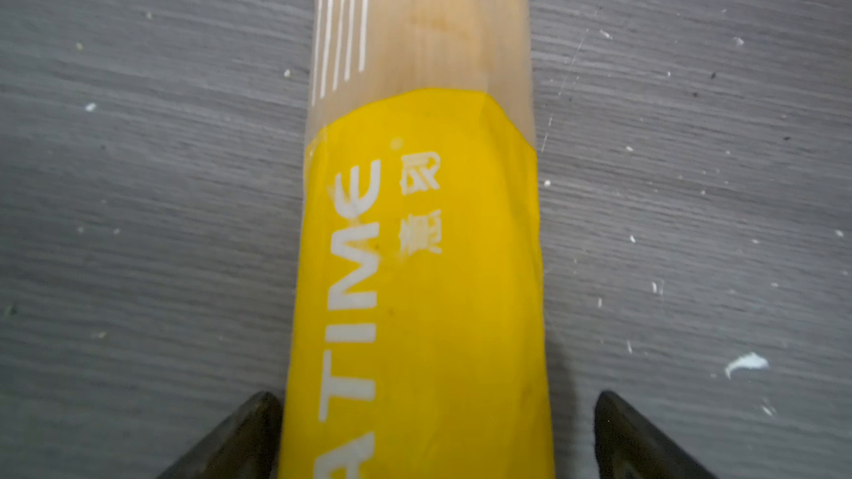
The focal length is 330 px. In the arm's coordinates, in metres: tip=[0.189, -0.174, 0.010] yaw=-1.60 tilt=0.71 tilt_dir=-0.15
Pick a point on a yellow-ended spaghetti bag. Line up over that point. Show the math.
Yellow-ended spaghetti bag: pixel (417, 432)
Going straight down, the gripper lands at: (428, 414)
Gap right in the picture ≈ -0.006 m
Gap up in the picture ≈ 0.007 m (as if seen from straight overhead; perspective puts the point's pixel below the landing spot)
Picture right, in the arm's axes = (cos(yaw), sin(yaw)) = (cos(-1.60), sin(-1.60)) = (-0.029, -1.000)
Picture up, in the arm's axes = (-sin(yaw), cos(yaw)) = (1.000, -0.029)
Move = gap right × picture right + gap up × picture up = -0.006 × (-0.029, -1.000) + 0.007 × (1.000, -0.029) = (0.007, 0.006) m
New position = tip + move = (0.189, -0.174) + (0.007, 0.006) = (0.196, -0.168) m
Length of the move = √(0.007² + 0.006²) = 0.009 m
Already lined up (within 0.02 m)? 0.009 < 0.02, so yes
